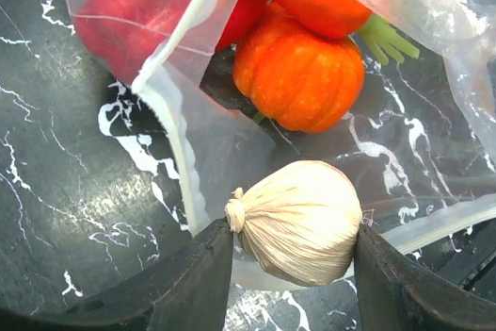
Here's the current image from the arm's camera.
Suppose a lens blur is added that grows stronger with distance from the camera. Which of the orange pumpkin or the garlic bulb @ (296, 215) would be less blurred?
the garlic bulb
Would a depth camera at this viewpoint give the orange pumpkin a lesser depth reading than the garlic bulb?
no
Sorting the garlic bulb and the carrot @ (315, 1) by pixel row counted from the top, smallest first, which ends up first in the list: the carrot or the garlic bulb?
the carrot
